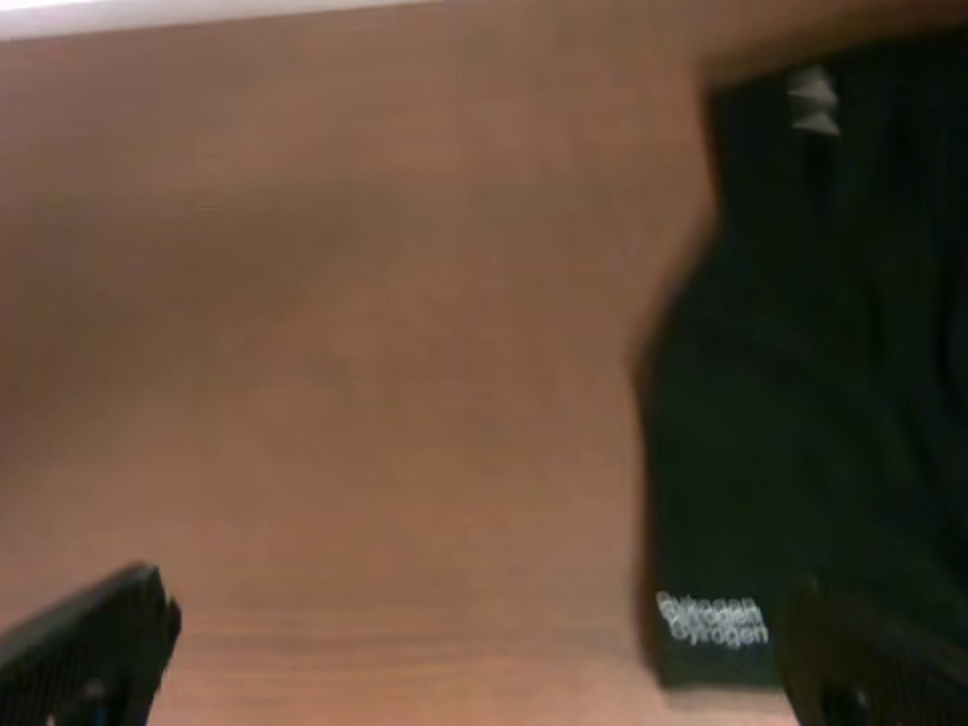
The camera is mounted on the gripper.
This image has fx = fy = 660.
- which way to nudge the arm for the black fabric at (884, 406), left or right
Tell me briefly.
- Right, judging by the image.
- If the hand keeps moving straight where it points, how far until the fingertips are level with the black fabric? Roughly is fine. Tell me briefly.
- 223 millimetres along the approach axis.
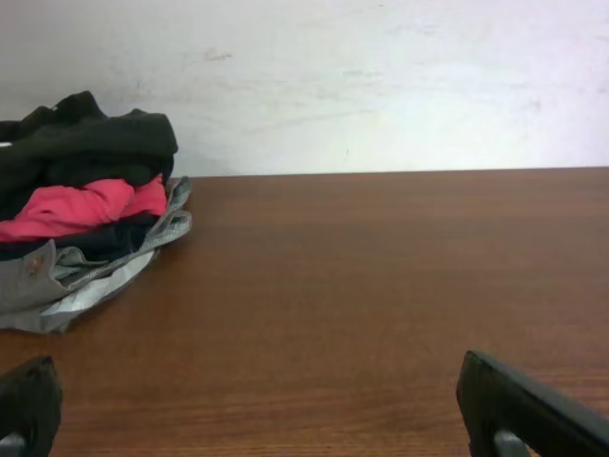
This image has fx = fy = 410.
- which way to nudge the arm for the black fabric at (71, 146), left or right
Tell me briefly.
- Left, judging by the image.
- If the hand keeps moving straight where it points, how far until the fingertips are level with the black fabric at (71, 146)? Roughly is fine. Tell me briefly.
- 296 millimetres along the approach axis.
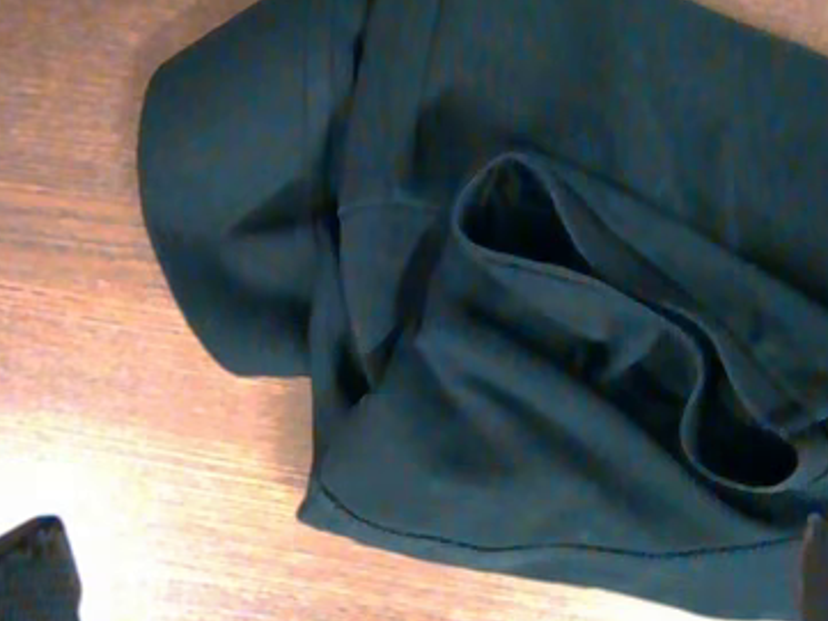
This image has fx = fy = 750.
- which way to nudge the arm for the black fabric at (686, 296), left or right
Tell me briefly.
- Right, judging by the image.
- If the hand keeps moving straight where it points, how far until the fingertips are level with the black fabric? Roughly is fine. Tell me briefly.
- 139 millimetres along the approach axis.
